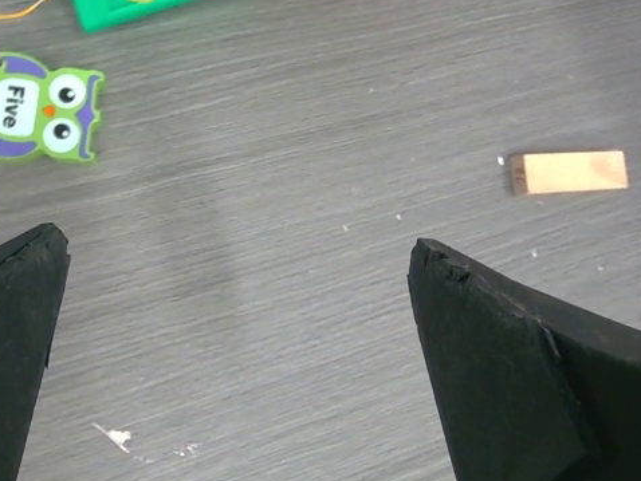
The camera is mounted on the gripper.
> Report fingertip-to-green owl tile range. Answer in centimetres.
Approximately 18.4 cm.
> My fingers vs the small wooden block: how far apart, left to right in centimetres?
Right by 19.1 cm.
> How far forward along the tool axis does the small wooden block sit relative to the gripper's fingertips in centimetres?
Approximately 15.0 cm.
